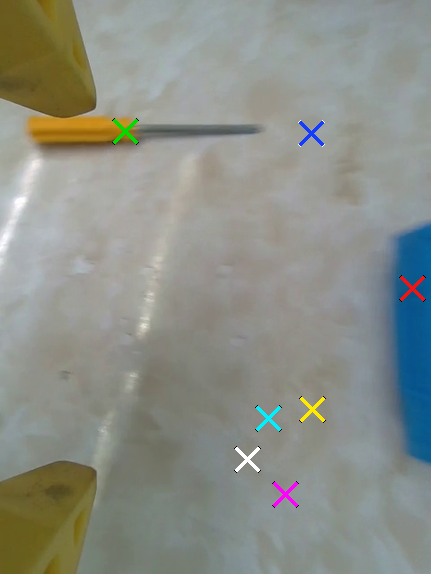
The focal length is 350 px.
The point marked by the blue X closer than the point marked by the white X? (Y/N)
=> N
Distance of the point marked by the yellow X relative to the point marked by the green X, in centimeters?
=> 23.4 cm
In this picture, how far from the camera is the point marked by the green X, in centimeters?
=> 24.2 cm
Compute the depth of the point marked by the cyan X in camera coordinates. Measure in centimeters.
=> 24.0 cm
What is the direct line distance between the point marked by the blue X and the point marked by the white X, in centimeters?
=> 25.3 cm
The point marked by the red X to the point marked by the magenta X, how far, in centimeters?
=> 16.2 cm
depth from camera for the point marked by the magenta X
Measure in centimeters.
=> 23.4 cm
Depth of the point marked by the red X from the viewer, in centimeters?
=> 23.5 cm
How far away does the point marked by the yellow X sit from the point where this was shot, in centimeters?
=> 24.8 cm
